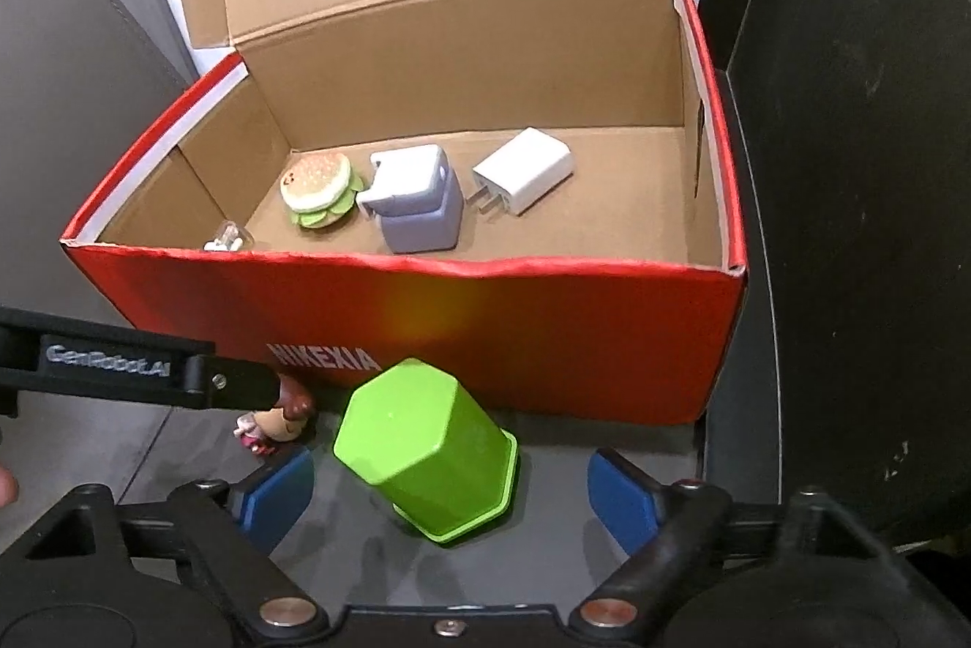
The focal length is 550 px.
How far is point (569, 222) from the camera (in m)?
0.275
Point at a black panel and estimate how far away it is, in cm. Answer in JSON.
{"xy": [874, 170], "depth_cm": 13.9}
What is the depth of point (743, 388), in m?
0.192
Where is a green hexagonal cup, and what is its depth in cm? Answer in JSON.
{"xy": [426, 448], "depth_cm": 16.3}
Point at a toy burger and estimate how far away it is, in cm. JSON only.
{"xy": [318, 190], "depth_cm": 30.6}
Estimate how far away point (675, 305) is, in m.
0.133
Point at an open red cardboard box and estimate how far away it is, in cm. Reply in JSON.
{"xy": [507, 339], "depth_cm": 17.0}
